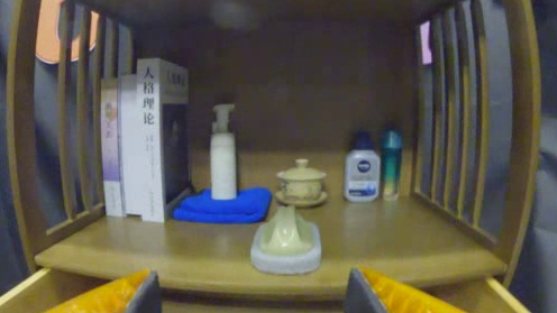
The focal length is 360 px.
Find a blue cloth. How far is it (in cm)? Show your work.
Location: (218, 211)
Opposite edges: (177, 205), (268, 205)
Size in the image = 268 - 177 = 91 px
True size ≈ 14.2 cm
Distance = focal length * true size / size in the image = 360 * 14.2 / 91 = 56.2 cm
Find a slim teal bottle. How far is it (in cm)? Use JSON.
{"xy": [392, 136], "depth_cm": 61.3}
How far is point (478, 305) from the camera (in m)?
0.29
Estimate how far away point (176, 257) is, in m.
0.39
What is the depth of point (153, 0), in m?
0.49
